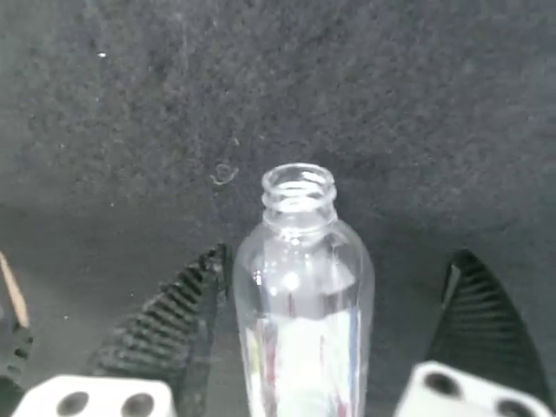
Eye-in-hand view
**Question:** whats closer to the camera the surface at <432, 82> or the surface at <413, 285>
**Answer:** surface at <432, 82>

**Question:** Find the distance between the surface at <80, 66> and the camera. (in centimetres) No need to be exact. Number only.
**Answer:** 12

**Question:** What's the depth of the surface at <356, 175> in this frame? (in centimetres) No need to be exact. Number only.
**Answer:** 12

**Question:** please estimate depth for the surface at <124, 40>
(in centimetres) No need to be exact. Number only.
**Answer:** 11

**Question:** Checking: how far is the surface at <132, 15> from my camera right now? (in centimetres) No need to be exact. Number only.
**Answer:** 11

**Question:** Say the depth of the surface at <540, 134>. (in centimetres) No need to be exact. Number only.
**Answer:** 10

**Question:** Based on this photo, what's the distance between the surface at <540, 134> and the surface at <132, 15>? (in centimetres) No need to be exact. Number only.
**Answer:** 11

